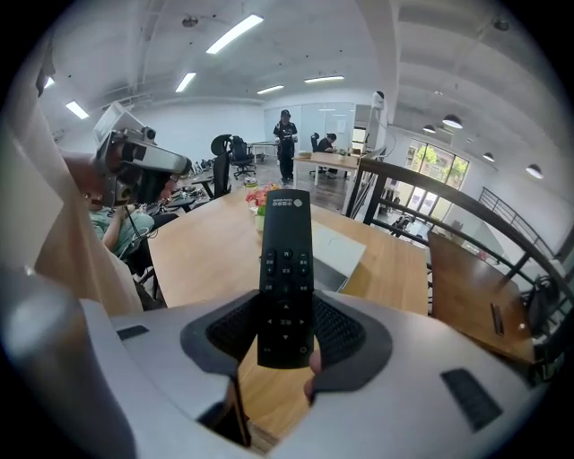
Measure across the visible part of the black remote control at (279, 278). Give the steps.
Real span ≈ 4.1 cm
Edge pixels: (260, 278), (312, 279)
Span in pixels = sqrt((312 - 260)^2 + (279 - 278)^2) = 52 px
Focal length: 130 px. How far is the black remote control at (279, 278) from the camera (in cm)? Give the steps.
Depth = focal length * real span / span in pixels = 130 * 4.1 / 52 = 10.2 cm
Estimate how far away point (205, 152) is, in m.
4.290
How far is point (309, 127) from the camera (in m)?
4.414
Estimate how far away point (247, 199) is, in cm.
53.1
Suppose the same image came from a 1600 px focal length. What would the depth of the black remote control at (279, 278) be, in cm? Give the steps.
Depth = focal length * real span / span in pixels = 1600 * 4.1 / 52 = 126.2 cm
